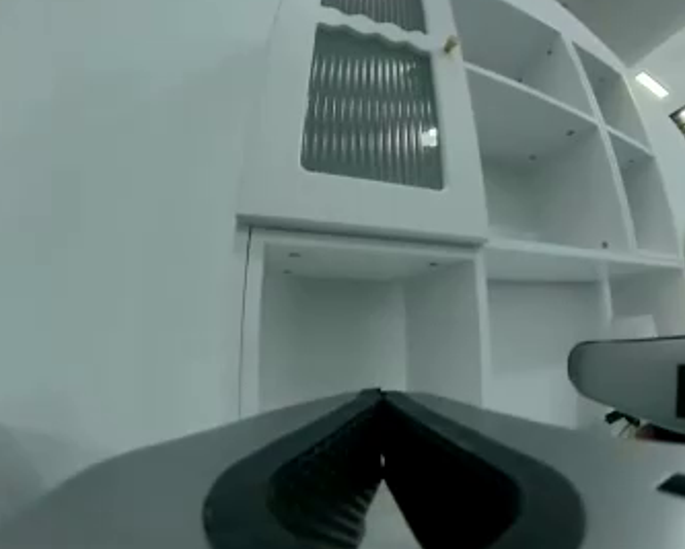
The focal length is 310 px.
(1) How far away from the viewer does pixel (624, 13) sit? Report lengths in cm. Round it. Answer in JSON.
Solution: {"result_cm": 243}
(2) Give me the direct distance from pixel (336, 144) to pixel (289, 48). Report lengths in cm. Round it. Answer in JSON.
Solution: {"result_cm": 15}
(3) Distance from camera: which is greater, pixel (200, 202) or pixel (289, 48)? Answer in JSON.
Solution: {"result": "pixel (200, 202)"}
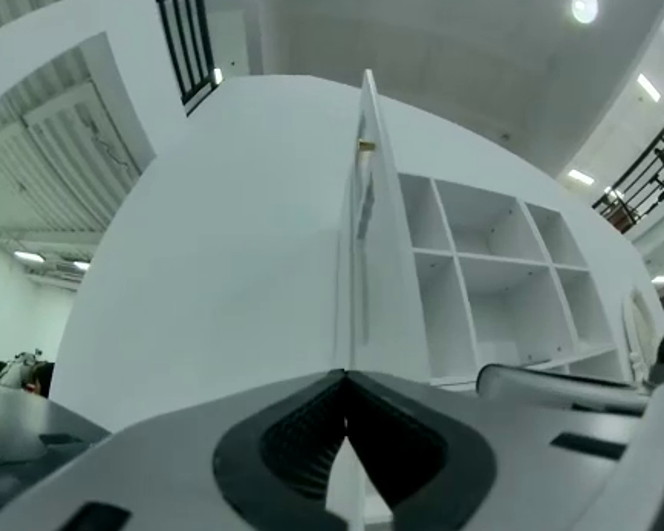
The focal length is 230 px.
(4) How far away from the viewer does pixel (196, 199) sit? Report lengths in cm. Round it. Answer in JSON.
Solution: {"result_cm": 99}
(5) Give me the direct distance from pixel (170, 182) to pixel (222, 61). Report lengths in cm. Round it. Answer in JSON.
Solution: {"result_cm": 471}
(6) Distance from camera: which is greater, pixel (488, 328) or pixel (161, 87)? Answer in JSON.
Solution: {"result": "pixel (161, 87)"}
